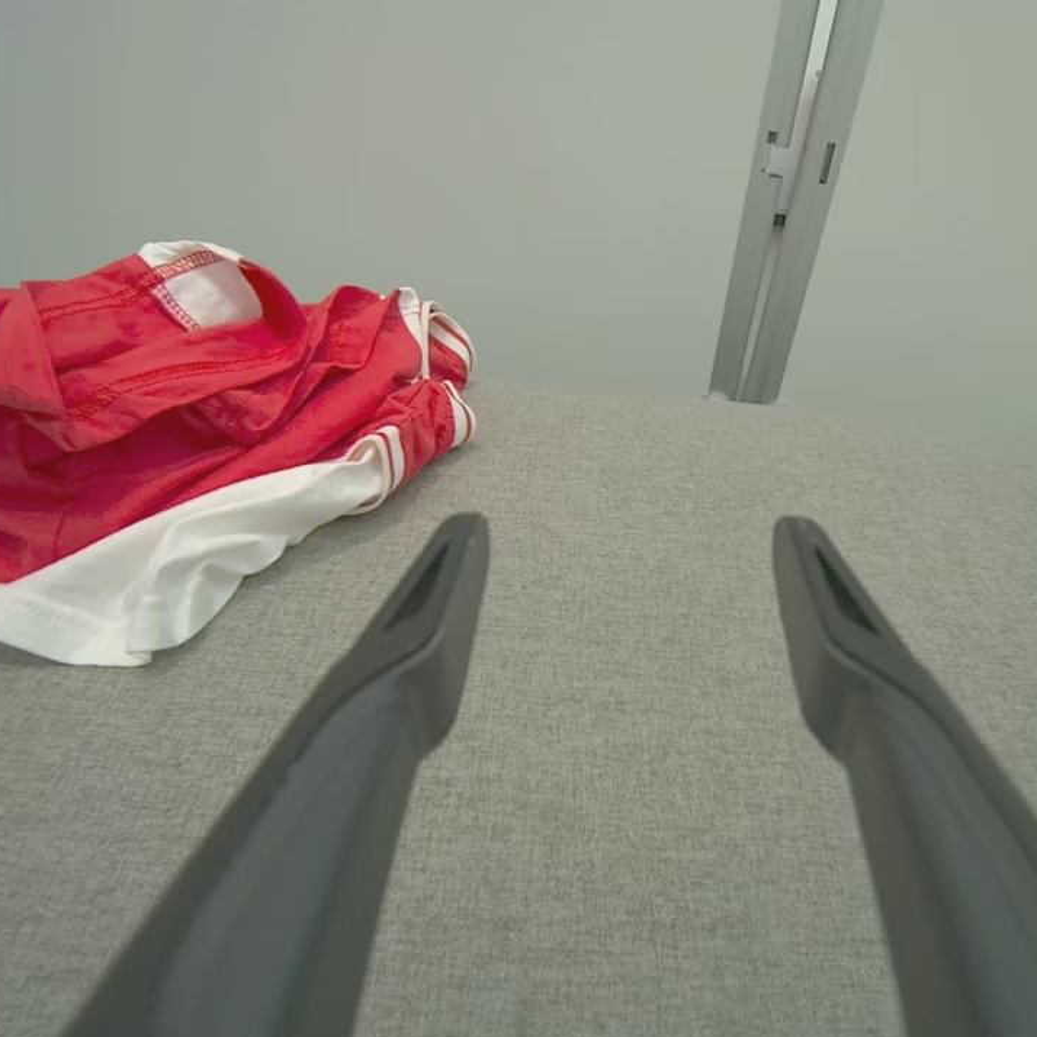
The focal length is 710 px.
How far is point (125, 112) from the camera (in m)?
0.629
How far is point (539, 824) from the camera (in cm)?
19.8
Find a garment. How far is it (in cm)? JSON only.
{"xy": [115, 421], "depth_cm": 24.1}
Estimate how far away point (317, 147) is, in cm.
64.9
